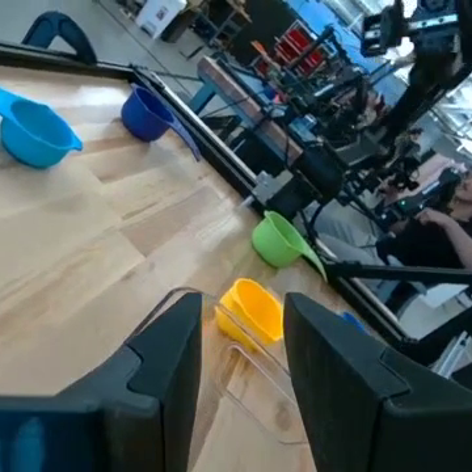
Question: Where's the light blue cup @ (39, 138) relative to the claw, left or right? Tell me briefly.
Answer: Hmm, left.

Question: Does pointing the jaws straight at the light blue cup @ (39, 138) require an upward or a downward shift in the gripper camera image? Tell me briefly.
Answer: Go up.

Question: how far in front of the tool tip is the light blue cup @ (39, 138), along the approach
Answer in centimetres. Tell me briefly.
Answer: Still 27.7cm.

